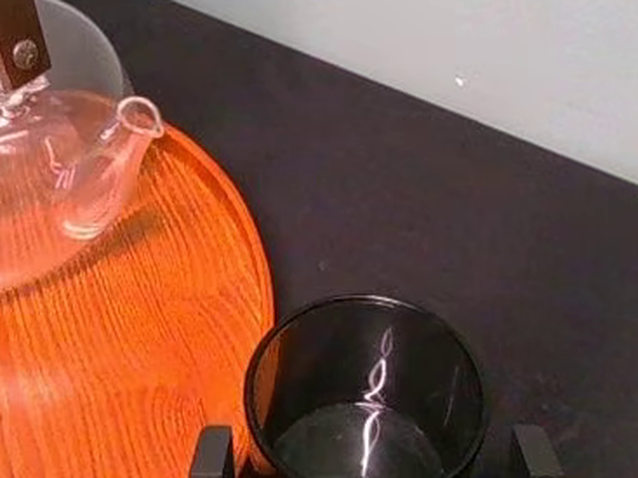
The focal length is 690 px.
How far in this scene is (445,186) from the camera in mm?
331

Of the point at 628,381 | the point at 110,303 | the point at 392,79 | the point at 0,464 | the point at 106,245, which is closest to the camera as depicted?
the point at 0,464

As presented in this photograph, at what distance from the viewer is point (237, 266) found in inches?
11.32

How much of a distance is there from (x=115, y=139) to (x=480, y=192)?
0.577ft

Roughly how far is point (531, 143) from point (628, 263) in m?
0.091

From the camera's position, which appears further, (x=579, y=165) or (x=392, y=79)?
(x=392, y=79)

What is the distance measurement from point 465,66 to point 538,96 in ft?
0.141

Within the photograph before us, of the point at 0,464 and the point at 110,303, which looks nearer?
the point at 0,464

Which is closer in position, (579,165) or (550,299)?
(550,299)

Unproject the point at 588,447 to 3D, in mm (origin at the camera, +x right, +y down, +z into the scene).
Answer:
(93, 72, 231)

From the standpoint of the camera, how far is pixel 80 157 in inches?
9.80

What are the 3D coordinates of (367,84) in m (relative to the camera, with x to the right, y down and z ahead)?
(0.028, -0.090, 0.397)

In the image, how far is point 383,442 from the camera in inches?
9.12

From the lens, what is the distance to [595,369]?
0.254 m

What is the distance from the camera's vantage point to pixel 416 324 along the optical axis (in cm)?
20.7

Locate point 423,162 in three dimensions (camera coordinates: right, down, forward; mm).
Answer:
(53, -39, 345)

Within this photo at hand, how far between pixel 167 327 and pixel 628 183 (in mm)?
231

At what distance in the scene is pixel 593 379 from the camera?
0.251 m

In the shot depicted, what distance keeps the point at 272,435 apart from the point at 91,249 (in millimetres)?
125

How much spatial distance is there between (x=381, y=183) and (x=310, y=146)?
0.046m

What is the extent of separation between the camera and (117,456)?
22.7cm

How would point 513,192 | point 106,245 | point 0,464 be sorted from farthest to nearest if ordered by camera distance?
point 513,192
point 106,245
point 0,464

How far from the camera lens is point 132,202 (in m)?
0.316
